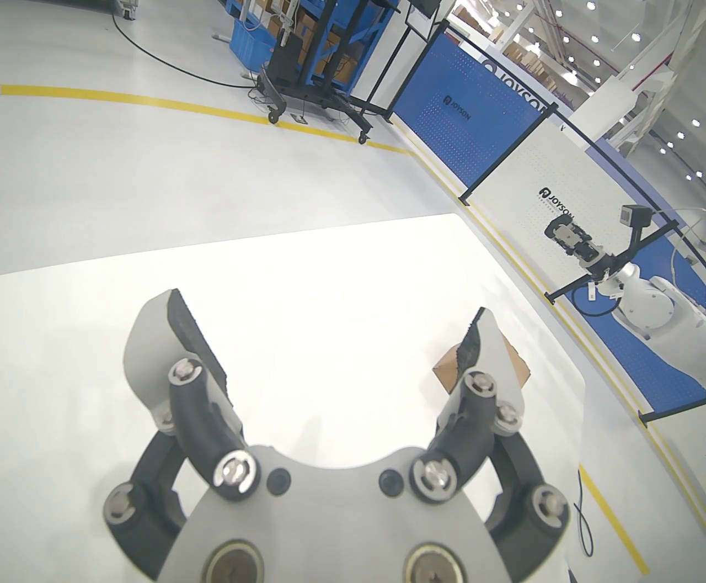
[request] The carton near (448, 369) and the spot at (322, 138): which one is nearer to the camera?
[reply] The carton near (448, 369).
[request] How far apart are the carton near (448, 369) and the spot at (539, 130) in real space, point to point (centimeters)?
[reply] 309.6 cm.
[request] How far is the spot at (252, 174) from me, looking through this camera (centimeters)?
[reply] 140.6 cm.
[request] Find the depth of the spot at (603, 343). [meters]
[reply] 2.502 m.
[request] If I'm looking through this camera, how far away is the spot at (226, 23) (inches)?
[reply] 104.0 in.
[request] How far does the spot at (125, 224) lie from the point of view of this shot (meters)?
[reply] 0.904 m.
